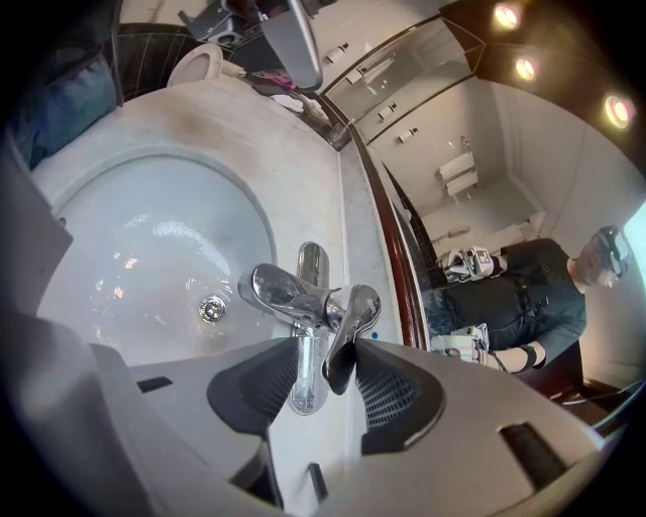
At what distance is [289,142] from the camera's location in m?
0.386

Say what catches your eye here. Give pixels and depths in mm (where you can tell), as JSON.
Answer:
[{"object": "spout", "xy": [280, 293], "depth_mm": 110}, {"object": "drain", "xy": [211, 309]}]

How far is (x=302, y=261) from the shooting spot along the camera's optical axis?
9.99 inches

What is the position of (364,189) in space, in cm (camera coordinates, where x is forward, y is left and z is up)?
(39.1, -11.2, 19.6)

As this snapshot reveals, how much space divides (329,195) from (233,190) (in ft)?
0.845

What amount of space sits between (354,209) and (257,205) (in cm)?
25.0

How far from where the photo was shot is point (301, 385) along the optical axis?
16.6 cm

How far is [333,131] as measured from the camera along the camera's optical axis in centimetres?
65.0

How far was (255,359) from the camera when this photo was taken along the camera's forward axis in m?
0.069

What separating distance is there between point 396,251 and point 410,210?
5.505 feet

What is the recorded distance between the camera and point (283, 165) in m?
0.324

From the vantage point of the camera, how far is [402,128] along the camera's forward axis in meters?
0.906

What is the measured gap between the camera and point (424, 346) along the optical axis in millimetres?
167

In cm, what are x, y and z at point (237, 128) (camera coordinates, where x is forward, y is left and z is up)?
(26.1, 20.2, 30.7)

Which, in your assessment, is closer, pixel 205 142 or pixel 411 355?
pixel 411 355

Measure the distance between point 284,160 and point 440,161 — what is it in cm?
150.5

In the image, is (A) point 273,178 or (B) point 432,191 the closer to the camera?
(A) point 273,178

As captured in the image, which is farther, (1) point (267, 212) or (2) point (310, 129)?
(2) point (310, 129)
